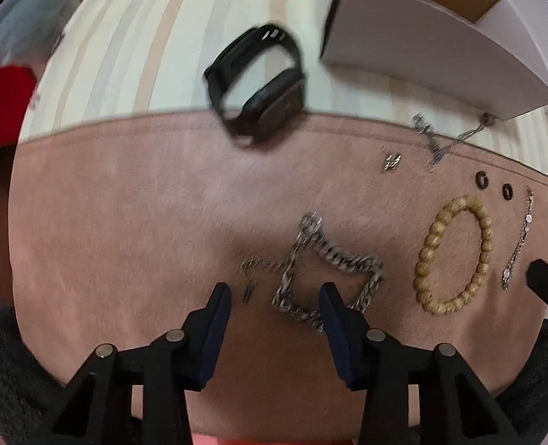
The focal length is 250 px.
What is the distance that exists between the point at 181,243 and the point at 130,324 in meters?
0.066

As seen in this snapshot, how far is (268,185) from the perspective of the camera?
12.9 cm

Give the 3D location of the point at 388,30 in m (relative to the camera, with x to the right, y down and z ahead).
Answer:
(0.058, -0.099, 0.088)

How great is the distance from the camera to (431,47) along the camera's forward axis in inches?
3.54

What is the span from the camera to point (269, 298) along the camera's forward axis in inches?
5.07

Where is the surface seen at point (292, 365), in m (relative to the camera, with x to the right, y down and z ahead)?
(0.011, 0.085, 0.129)

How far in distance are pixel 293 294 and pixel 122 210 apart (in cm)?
11.0

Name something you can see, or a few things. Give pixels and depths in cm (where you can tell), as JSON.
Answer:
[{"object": "pink mat", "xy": [132, 233], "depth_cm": 12.7}, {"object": "thick silver chain", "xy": [323, 273]}]

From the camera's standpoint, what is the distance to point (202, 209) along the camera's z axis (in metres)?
0.128

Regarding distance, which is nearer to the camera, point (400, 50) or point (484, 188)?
point (400, 50)

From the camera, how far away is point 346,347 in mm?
73

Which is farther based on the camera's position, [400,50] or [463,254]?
[463,254]

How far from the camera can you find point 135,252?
4.98 inches

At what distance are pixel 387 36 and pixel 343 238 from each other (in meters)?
0.116

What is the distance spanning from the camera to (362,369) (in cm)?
6.4

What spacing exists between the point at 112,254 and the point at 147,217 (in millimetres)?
35

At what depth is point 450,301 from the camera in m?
0.132

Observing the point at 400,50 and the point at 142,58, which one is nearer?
the point at 400,50
